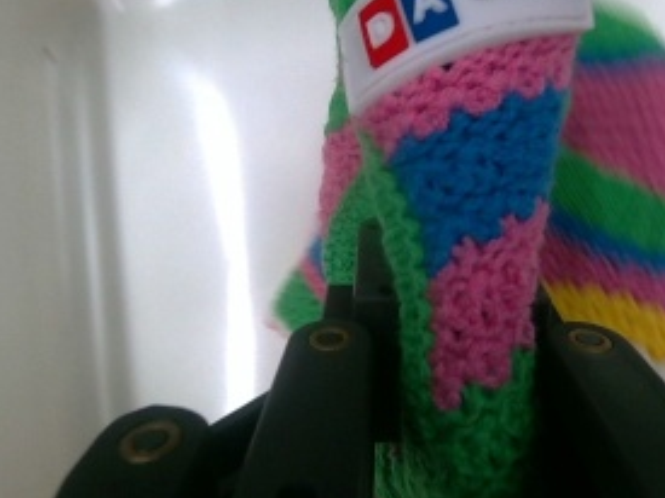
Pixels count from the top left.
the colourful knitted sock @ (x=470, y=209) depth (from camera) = 6.9 centimeters.
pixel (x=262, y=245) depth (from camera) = 16.5 centimeters.
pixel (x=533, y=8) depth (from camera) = 6.6 centimeters.
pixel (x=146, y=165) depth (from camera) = 16.9 centimeters.
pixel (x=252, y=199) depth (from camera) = 16.5 centimeters.
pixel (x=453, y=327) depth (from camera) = 7.0 centimeters.
